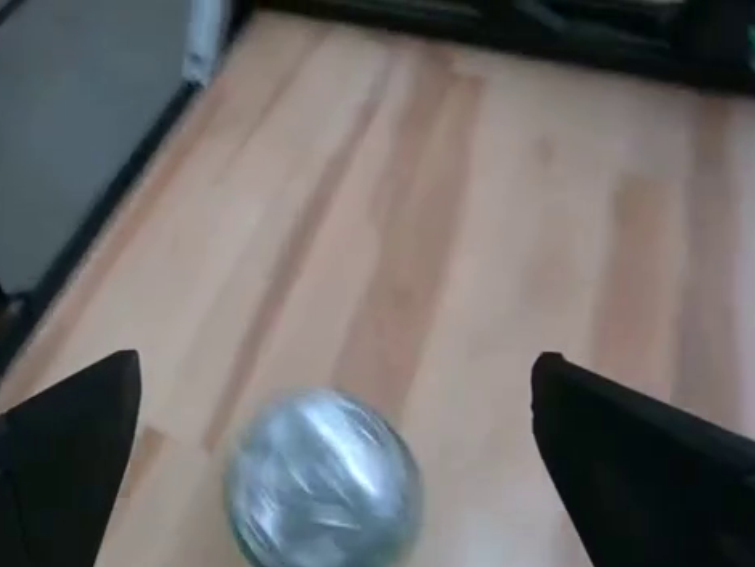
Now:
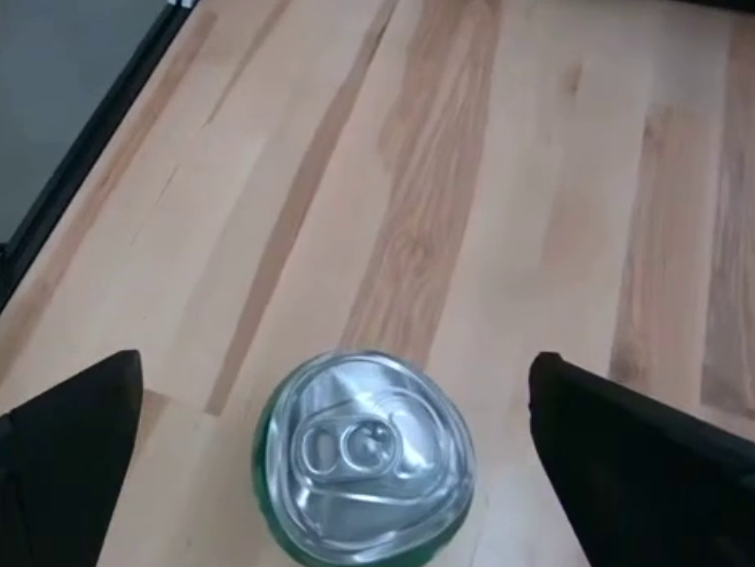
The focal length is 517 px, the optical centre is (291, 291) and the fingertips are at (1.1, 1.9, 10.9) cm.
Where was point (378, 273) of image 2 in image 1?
[363, 324]
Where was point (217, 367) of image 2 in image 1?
[212, 408]
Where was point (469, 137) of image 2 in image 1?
[451, 200]
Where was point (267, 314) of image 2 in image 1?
[260, 359]
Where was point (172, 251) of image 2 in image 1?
[177, 300]
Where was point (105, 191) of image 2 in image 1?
[120, 245]
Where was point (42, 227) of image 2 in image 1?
[63, 275]
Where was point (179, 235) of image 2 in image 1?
[184, 286]
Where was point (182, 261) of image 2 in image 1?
[185, 309]
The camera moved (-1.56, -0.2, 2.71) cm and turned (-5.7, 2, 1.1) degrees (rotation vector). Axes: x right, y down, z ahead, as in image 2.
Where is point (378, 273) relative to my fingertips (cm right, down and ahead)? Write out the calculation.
Match in image 1: (363, 324)
Lens distortion: small
With the camera's turn undone = (363, 324) rotated by (5.7, -2, -1.1) degrees = (345, 271)
Shift in x = 345 - 378 = -33 px
Pixels from centre = 345 - 291 = 54 px
Depth = (focal length * move right - pixels from centre * move ahead) / shift = (517 * (-1.56) - 54 * 2.71) / (-33) = (-806.52 - 146.34) / (-33) = -952.86 / (-33) = 28.9 cm
Right of the camera = (x - centre x) * depth / focal length = (378 - 291) * 28.9 / 517 = 4.9 cm
Down from the camera = (y - centre y) * depth / focal length = (273 - 291) * 28.9 / 517 = -1.0 cm
From the fingertips = (right, down, depth) - fingertips = (4.9, -1.0, 28.9) - (1.1, 1.9, 10.9) = (3.8, -2.9, 18.0) cm
Between the fingers? no
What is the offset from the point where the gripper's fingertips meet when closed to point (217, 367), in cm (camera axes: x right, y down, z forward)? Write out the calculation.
Match in image 1: (212, 408)
Lens distortion: small
With the camera's turn undone = (212, 408) rotated by (5.7, -2, -1.1) degrees = (197, 357)
Shift in x = 197 - 217 = -20 px
Pixels from centre = 197 - 291 = -94 px
Depth = (focal length * move right - pixels from centre * move ahead) / shift = (517 * (-1.56) - (-94) * 2.71) / (-20) = (-806.52 - (-254.74)) / (-20) = -551.78 / (-20) = 27.6 cm
Right of the camera = (x - centre x) * depth / focal length = (217 - 291) * 27.6 / 517 = -4.0 cm
Down from the camera = (y - centre y) * depth / focal length = (367 - 291) * 27.6 / 517 = 4.1 cm
From the fingertips = (right, down, depth) - fingertips = (-4.0, 4.1, 27.6) - (1.1, 1.9, 10.9) = (-5.1, 2.2, 16.7) cm
Between the fingers? no
